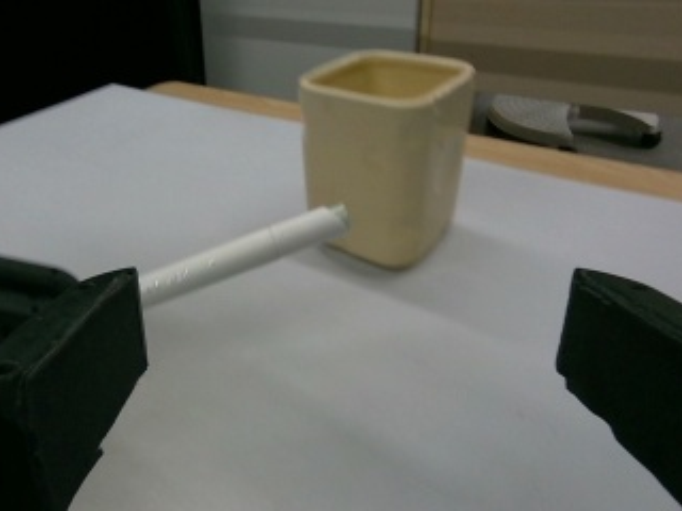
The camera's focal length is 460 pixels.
Operator: What margin of depth does the surface at column 634, row 150 have over the surface at column 224, row 226? Round it. Use a full sentence.
Robot: Subtracting the depth of the surface at column 224, row 226 from that of the surface at column 634, row 150 gives 142 cm.
Operator: How far away does the surface at column 207, row 443 sit from the point where this was shot? Round it. Use a full sentence.
Robot: The estimated depth of the surface at column 207, row 443 from the camera is 20 cm.
Operator: How far away from the viewer does the surface at column 395, row 326 sit? Round it. Use a full sentence.
Robot: Looking through the camera, the surface at column 395, row 326 is about 26 cm away.
Operator: Of the two, the surface at column 177, row 226 and the surface at column 546, row 377, which is closest to the camera? Use a full sentence.
Robot: Comparing the surface at column 177, row 226 and the surface at column 546, row 377, the smaller distance from the camera belongs to the surface at column 546, row 377.
Operator: depth from camera for the surface at column 154, row 484
Round it. Use a full sentence.
Robot: The camera sees the surface at column 154, row 484 at a depth of 19 cm.
